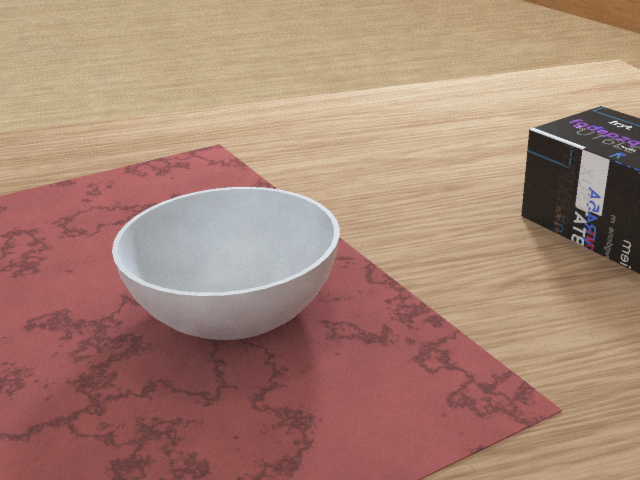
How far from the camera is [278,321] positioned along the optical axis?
1.424ft

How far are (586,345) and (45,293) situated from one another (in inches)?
13.07

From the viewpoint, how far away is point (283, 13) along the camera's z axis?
3.89 m

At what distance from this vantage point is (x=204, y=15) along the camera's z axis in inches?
154.11

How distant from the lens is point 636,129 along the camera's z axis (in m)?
0.54

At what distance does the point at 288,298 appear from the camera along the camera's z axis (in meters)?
0.42

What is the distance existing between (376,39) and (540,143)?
296.6cm

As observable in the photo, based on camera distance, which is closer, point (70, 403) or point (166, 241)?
point (70, 403)

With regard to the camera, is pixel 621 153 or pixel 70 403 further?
pixel 621 153

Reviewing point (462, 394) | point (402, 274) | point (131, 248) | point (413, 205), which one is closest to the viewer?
point (462, 394)

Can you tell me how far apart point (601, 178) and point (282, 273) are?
21.2 cm

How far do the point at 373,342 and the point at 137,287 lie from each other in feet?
0.44

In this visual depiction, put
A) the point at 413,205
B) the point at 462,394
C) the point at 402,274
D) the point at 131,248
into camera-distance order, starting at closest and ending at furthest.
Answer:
the point at 462,394 < the point at 131,248 < the point at 402,274 < the point at 413,205

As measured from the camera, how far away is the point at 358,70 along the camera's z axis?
3022mm

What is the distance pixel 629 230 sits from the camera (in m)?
0.50

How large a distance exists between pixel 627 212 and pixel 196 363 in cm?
28.0

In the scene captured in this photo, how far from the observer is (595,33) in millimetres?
3351

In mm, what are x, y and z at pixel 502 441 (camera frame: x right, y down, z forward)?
(87, 96, 380)

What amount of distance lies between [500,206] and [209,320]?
27.3 centimetres

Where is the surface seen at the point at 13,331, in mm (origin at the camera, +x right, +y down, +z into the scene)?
(-182, 54, 475)

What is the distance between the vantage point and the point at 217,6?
4.08 meters

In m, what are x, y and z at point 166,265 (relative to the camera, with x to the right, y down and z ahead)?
(-0.096, 0.016, 0.498)
